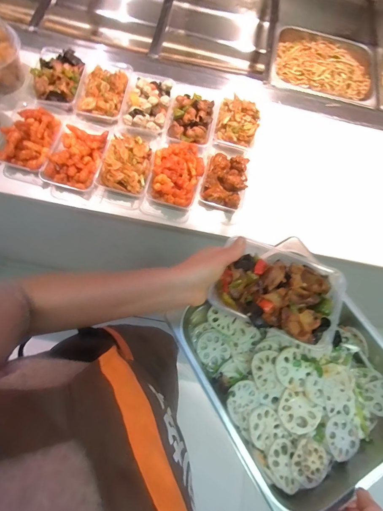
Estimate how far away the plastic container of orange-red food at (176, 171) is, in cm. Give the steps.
Edges: (183, 142), (170, 206)
True size: about 14.4 cm
Size in pixels = sqrt((183 - 170)^2 + (206 - 142)^2) = 65 px
Focal length: about 280 px
Depth = focal length * true size / size in pixels = 280 * 14.4 / 65 = 62.0 cm
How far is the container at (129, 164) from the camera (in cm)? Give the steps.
Edges: (136, 135), (119, 192)
True size: about 13.3 cm
Size in pixels = sqrt((136 - 119)^2 + (192 - 135)^2) = 59 px
Depth = focal length * true size / size in pixels = 280 * 13.3 / 59 = 63.1 cm
